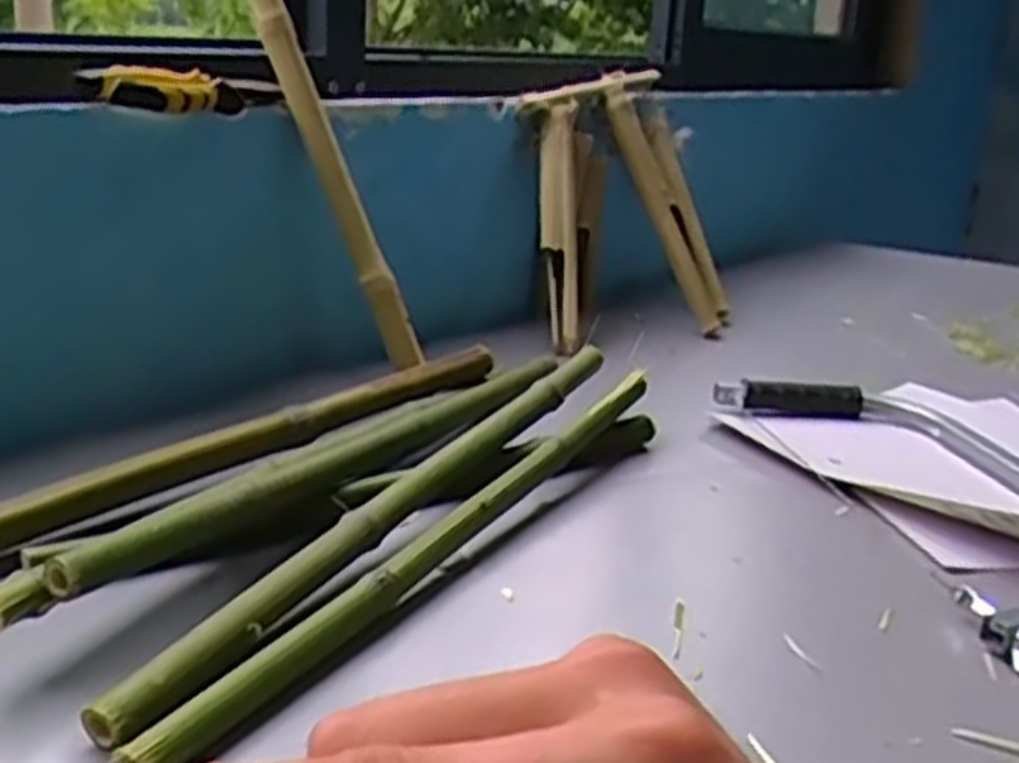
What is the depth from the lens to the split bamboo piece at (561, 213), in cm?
100.1
